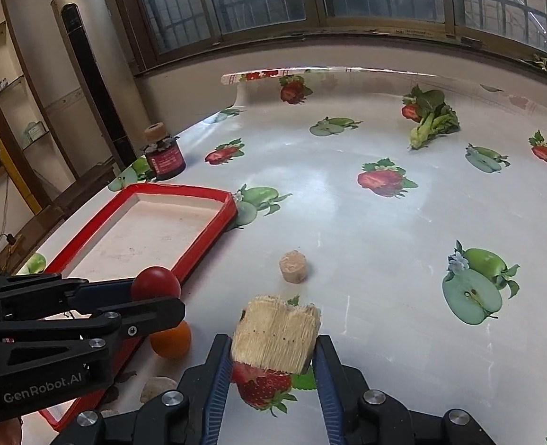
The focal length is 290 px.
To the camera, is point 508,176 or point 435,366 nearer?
point 435,366

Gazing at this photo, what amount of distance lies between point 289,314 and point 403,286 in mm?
165

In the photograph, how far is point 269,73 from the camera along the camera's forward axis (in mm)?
546

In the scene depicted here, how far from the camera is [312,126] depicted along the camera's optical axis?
51.2cm

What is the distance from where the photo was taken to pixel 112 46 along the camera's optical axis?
1486 mm

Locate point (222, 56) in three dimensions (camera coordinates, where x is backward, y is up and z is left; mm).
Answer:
(-1482, 976, 288)

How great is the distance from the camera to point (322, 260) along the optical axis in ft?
0.862

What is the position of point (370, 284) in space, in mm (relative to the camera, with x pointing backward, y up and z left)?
(-233, -50, -83)

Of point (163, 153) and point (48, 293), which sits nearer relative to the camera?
point (48, 293)

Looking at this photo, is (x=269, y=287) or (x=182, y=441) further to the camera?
(x=269, y=287)

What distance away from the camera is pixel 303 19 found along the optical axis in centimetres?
124.1

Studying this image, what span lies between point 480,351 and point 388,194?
20.4 cm

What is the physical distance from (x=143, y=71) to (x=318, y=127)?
193.3 centimetres

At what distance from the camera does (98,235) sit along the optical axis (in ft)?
1.208

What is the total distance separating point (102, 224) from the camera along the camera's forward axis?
37.5 centimetres

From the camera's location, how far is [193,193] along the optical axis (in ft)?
1.181

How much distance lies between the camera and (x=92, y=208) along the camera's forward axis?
425 mm

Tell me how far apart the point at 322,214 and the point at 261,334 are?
9.04 inches

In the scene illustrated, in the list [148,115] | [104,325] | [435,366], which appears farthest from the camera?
[148,115]

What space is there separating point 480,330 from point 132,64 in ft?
7.759

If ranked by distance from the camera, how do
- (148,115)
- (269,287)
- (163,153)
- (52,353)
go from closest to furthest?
1. (52,353)
2. (269,287)
3. (163,153)
4. (148,115)

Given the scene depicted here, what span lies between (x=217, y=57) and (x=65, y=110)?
121.9 centimetres

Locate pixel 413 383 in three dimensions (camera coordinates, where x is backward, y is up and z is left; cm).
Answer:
(-16.2, -10.7, -9.9)
